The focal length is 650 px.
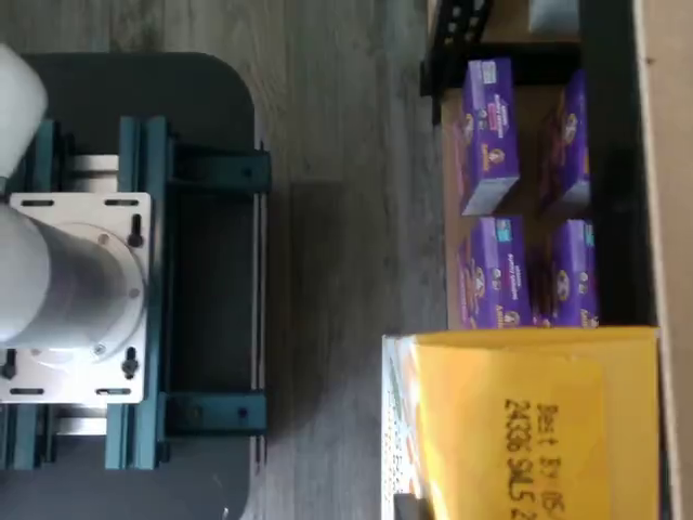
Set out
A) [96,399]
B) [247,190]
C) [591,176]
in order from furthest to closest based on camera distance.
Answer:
[247,190] → [96,399] → [591,176]

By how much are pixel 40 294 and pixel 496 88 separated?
0.53 m

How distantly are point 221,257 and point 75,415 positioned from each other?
20.4cm

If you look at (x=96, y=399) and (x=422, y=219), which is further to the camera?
(x=422, y=219)

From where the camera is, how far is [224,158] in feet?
2.14

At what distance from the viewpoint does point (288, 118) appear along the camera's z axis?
1037 millimetres

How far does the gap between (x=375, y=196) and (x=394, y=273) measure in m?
0.12

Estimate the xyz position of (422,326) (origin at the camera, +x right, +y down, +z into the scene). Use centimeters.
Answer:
(10.2, 8.3, 99.0)

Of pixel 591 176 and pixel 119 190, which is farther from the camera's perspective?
pixel 119 190

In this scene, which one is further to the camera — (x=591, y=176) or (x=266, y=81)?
(x=266, y=81)

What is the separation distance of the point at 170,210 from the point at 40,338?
192 mm

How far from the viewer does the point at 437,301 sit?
995 millimetres

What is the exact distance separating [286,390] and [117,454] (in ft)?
1.35

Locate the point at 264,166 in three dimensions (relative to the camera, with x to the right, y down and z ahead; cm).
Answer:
(-9.1, -10.6, 65.5)

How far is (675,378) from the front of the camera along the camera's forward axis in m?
0.26

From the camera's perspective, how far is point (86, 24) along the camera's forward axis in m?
1.05

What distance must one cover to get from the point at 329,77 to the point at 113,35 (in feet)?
1.16

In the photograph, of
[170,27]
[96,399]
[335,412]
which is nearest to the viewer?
[96,399]

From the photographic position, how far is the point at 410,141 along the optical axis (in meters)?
1.03

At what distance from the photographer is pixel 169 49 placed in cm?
105.1

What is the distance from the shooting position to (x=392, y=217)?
39.92 inches

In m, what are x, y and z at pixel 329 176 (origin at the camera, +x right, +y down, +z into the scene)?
(-0.041, -0.150, 1.024)

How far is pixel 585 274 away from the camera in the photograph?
2.350 ft
